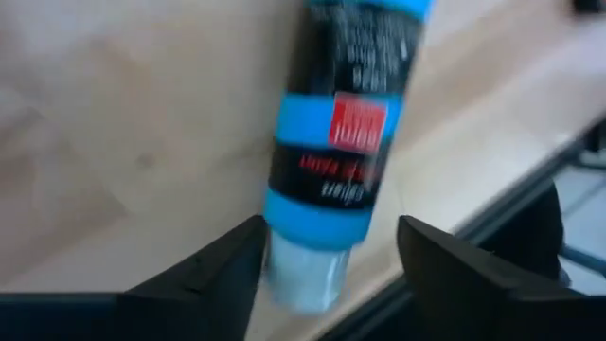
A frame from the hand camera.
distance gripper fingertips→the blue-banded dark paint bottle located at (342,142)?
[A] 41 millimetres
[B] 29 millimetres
A
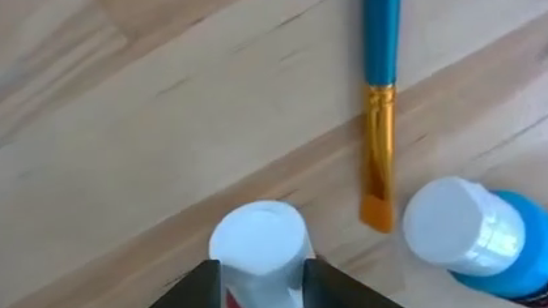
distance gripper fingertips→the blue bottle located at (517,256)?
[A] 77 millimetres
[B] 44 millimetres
A
